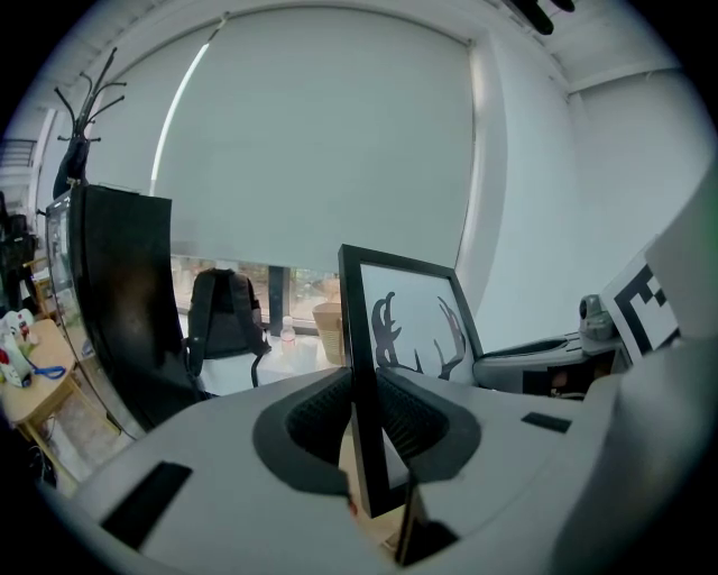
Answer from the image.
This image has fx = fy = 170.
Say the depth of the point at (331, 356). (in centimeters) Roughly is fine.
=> About 71 cm.
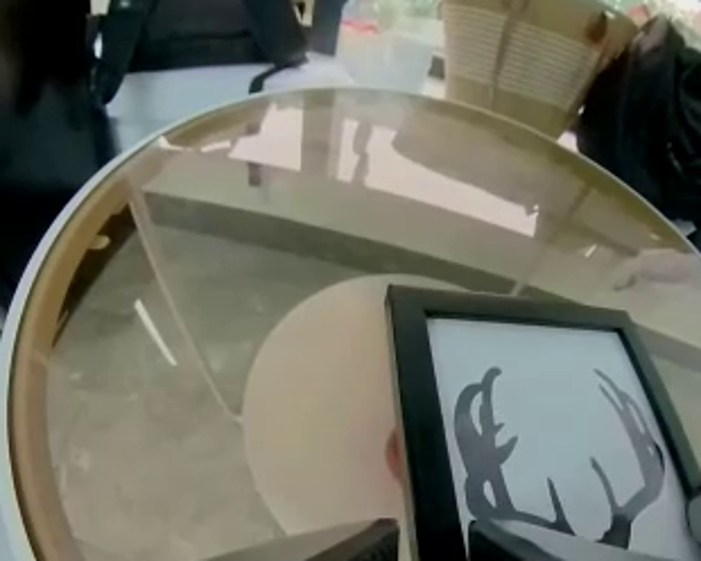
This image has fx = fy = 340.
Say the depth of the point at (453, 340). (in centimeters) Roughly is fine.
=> About 13 cm.
